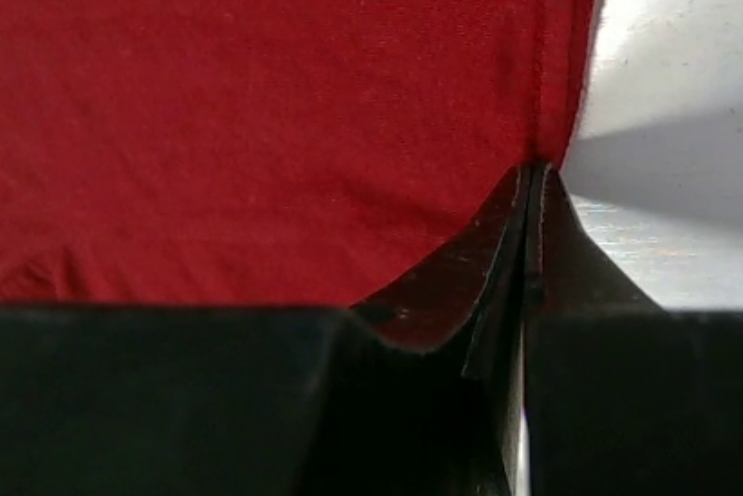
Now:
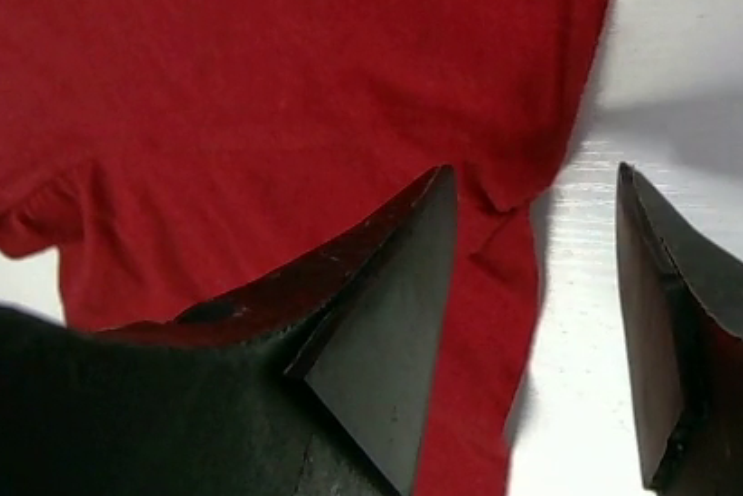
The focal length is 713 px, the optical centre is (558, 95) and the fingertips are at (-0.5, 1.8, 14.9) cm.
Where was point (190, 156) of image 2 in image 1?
[160, 245]
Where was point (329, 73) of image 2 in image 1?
[300, 170]
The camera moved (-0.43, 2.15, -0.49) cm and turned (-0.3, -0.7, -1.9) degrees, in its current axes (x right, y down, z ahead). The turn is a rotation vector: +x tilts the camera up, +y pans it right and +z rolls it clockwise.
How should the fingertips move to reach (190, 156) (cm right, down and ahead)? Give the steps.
In image 1: (160, 245)
Lens distortion: small
With the camera's turn undone = (160, 245) rotated by (0.3, 0.7, 1.9) degrees = (167, 227)
Shift in y = 227 − 156 = 71 px
Pixels from centre = 227 − 95 = 132 px
Depth = (focal length × move down − pixels from centre × move ahead) / shift = (713 × 2.15 − 132 × (-0.49)) / 71 = (1532.95 − (-64.68)) / 71 = 1597.63 / 71 = 22.5 cm
Right of the camera = (x − centre x) × depth / focal length = (190 − 558) × 22.5 / 713 = -11.6 cm
Down from the camera = (y − centre y) × depth / focal length = (156 − 95) × 22.5 / 713 = 1.9 cm
Offset = (right, down, depth) − fingertips = (-11.6, 1.9, 22.5) − (-0.5, 1.8, 14.9) = (-11.1, 0.1, 7.6) cm
Between the fingers? no
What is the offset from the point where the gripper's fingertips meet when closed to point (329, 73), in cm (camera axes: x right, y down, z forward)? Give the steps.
In image 1: (300, 170)
Lens distortion: small
With the camera's turn undone = (300, 170) rotated by (0.3, 0.7, 1.9) degrees = (308, 158)
Shift in y = 158 − 73 = 85 px
Pixels from centre = 158 − 95 = 63 px
Depth = (focal length × move down − pixels from centre × move ahead) / shift = (713 × 2.15 − 63 × (-0.49)) / 85 = (1532.95 − (-30.87)) / 85 = 1563.82 / 85 = 18.4 cm
Right of the camera = (x − centre x) × depth / focal length = (329 − 558) × 18.4 / 713 = -5.9 cm
Down from the camera = (y − centre y) × depth / focal length = (73 − 95) × 18.4 / 713 = -0.6 cm
Offset = (right, down, depth) − fingertips = (-5.9, -0.6, 18.4) − (-0.5, 1.8, 14.9) = (-5.4, -2.4, 3.5) cm
Between the fingers? no
